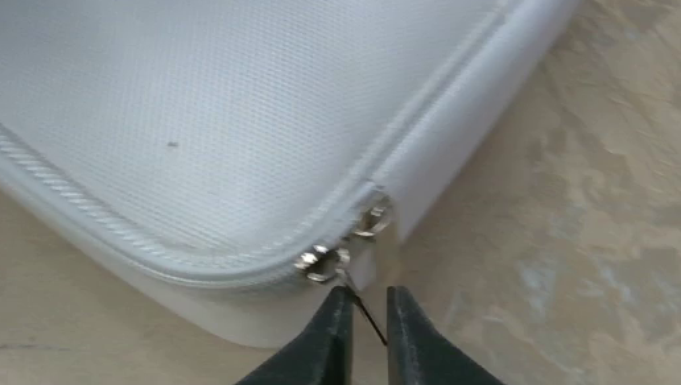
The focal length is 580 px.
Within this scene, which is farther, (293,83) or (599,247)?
(599,247)

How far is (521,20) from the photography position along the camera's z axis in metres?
0.168

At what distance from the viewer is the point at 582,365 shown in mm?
215

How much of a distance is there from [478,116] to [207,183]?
0.278 ft

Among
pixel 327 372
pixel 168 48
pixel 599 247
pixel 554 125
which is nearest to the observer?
pixel 327 372

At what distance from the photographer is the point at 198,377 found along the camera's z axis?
205 millimetres

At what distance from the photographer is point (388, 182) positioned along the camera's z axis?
0.464 ft

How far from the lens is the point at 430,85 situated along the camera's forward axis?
0.153 m

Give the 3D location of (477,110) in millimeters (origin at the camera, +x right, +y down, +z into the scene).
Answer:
(39, -23, 163)

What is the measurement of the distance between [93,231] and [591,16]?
0.259m

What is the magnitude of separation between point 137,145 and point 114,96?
0.048ft

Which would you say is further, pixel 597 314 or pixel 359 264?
pixel 597 314

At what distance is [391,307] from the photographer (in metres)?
0.123

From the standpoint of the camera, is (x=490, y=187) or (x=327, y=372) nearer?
(x=327, y=372)

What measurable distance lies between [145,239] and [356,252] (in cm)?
4.8

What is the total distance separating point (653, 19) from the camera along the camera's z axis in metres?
0.290

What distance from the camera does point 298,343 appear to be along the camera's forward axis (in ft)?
0.333

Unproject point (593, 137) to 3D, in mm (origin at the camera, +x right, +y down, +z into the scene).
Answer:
(116, -25, 258)

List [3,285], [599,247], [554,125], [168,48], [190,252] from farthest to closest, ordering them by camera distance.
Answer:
1. [554,125]
2. [599,247]
3. [3,285]
4. [168,48]
5. [190,252]

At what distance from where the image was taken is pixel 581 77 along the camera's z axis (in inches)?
10.69

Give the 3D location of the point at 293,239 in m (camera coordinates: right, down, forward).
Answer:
(-0.011, 0.011, 0.131)

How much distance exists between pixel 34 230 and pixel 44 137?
0.103 m
